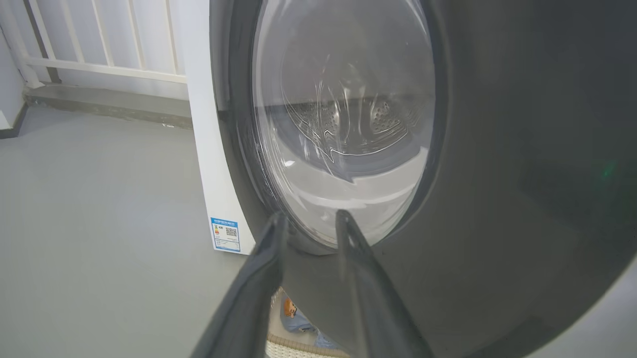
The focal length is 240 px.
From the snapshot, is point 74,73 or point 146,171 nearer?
point 146,171

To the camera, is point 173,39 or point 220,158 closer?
point 220,158

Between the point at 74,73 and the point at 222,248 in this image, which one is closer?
the point at 222,248

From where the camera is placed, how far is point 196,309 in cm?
51.8

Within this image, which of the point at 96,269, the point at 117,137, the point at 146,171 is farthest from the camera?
the point at 117,137

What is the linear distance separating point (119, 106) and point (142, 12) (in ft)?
1.489

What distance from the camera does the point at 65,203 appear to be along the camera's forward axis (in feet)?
2.353

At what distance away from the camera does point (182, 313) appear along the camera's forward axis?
507mm

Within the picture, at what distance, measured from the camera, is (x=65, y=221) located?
659 mm

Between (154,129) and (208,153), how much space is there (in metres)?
0.962

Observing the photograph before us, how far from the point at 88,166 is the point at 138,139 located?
26.0cm

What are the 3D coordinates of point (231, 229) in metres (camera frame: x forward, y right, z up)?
(0.582, -0.204, -0.133)

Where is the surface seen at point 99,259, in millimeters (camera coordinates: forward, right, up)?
(582, -532, -210)

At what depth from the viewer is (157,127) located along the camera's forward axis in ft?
4.074

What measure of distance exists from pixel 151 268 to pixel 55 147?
2.733 feet

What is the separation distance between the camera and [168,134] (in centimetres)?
119.1

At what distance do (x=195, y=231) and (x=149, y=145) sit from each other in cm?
61.5

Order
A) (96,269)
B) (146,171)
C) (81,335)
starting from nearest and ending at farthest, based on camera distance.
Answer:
(81,335)
(96,269)
(146,171)

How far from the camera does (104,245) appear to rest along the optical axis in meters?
0.618

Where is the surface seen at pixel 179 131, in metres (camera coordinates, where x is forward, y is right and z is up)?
(1.227, -0.689, 0.208)

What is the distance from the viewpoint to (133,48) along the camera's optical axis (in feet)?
3.635

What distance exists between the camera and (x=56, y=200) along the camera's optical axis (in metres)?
0.718

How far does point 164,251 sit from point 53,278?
231mm
